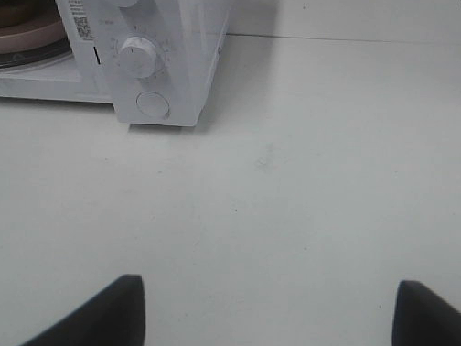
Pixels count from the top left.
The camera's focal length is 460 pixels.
Q1. Looking at the wrist camera feed, what's the up/down separation between the timer knob seen at (140, 60) and the gripper's pointing line? No need to be exact.
A1. About 31mm up.

Q2. You're trying to reach the button seen at (152, 104). Move left or right?
A2. The button seen at (152, 104)? left.

Q3. Right or left: which way to slide the gripper toward the timer knob seen at (140, 60)?
A3. Left, judging by the image.

